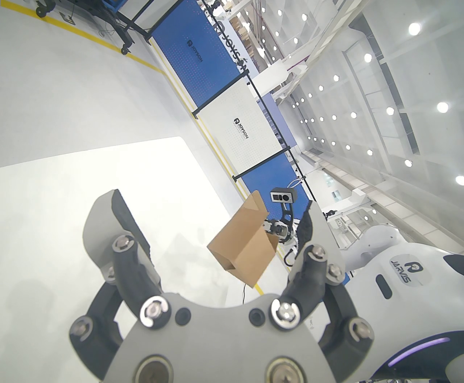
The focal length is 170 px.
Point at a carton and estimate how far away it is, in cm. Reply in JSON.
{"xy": [247, 247], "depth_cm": 28.5}
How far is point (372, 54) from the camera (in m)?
3.605
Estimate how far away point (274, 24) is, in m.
5.079
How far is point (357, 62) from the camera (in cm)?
404.3
